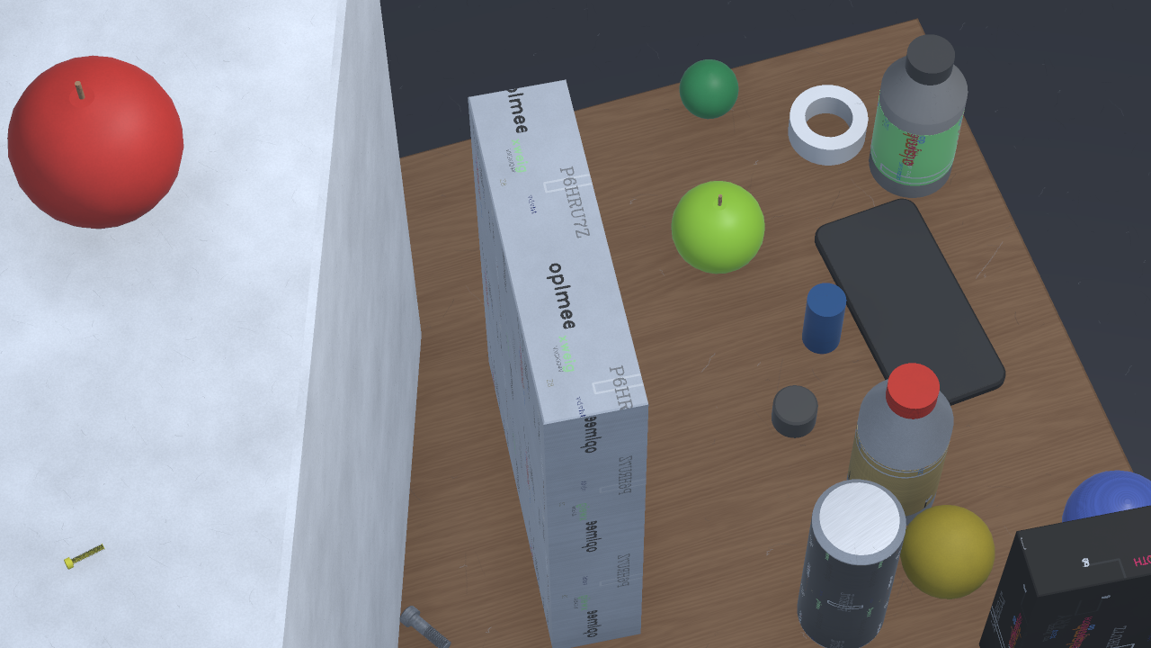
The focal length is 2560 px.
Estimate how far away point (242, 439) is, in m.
1.08
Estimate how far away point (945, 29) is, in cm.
265.0
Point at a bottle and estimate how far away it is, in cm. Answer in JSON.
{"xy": [918, 119], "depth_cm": 162.6}
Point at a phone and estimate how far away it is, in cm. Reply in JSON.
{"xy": [908, 299], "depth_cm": 165.5}
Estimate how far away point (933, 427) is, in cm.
149.7
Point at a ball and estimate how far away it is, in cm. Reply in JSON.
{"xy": [948, 552], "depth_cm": 151.7}
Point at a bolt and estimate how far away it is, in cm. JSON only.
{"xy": [82, 556], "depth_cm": 105.4}
